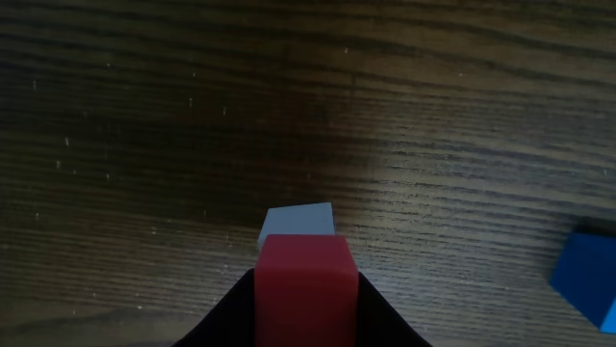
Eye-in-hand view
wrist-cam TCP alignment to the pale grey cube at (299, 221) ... 0.3 centimeters left, 0.5 centimeters up
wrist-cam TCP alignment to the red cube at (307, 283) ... 0.2 centimeters right, 1.5 centimeters up
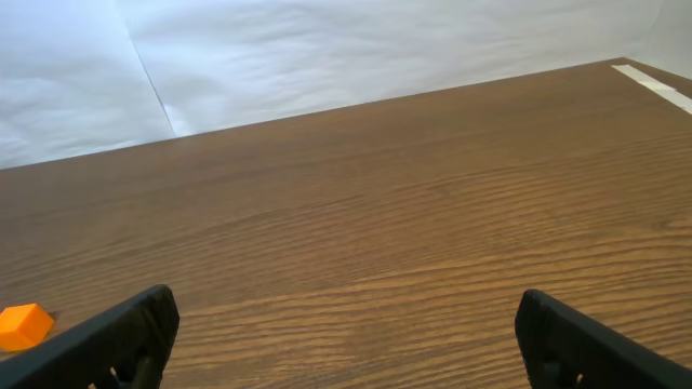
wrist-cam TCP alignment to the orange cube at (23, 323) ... 26.8 centimeters left, 15.5 centimeters down
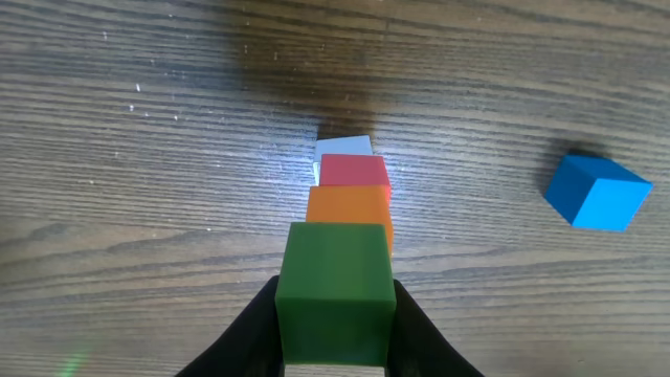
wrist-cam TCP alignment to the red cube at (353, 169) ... 0.6 centimeters right, 2.0 centimeters up
